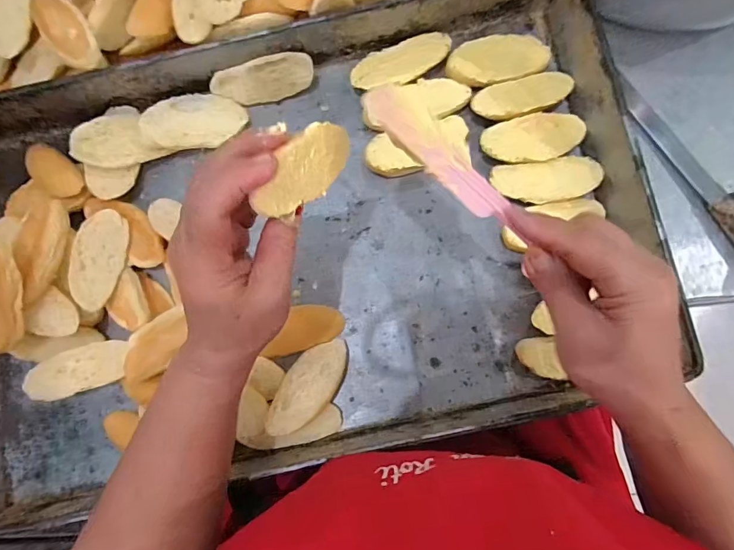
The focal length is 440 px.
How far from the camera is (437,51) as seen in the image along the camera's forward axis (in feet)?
1.37

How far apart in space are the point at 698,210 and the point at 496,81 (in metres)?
0.22

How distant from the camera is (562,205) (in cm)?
40.9

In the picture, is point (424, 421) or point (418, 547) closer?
point (418, 547)

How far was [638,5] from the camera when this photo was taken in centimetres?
41.8

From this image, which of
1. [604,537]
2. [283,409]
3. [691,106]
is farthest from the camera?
[691,106]

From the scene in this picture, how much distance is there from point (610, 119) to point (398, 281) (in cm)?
22.6

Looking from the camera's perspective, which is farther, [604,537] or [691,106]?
[691,106]

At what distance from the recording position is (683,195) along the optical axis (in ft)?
1.38

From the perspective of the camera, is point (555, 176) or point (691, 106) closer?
point (555, 176)

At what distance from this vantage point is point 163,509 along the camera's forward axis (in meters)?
0.24

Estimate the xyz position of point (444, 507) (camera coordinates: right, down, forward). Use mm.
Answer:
(40, 122, 225)

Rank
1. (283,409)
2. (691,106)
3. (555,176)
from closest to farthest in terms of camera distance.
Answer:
(283,409) → (555,176) → (691,106)

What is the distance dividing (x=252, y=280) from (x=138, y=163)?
0.863ft

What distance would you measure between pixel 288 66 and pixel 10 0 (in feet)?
0.81

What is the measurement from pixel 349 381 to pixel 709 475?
0.26 metres

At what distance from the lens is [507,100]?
41.2 centimetres

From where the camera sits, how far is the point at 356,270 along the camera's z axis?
0.41m

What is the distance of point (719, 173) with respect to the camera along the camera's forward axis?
1.394 feet

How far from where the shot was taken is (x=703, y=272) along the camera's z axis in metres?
0.41

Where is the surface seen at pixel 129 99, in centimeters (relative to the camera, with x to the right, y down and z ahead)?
(-23.1, -16.9, 42.3)

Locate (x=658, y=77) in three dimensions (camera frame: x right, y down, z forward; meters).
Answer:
(0.285, -0.193, 0.442)

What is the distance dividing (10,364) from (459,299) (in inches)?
17.28
